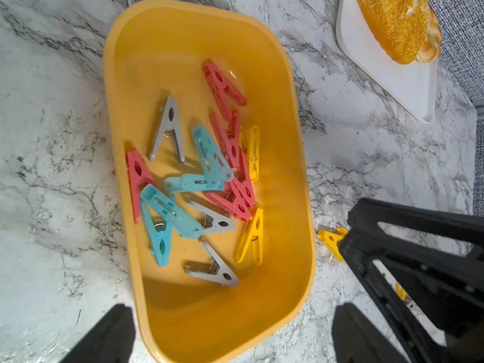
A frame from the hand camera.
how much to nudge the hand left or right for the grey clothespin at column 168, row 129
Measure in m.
Left by 0.051 m.

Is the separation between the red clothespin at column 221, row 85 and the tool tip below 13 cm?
No.

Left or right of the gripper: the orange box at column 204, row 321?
Left.

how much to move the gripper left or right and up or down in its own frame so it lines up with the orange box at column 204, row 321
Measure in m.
Left by 0.019 m; down by 0.134 m.

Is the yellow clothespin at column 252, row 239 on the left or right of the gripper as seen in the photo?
Right.

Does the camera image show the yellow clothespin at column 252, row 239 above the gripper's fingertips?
Yes.

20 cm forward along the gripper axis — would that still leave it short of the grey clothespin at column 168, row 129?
No.

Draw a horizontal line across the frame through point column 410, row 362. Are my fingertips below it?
No.

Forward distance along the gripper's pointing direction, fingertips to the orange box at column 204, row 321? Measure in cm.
Approx. 9.0 cm.

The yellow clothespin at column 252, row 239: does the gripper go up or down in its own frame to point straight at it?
Down.

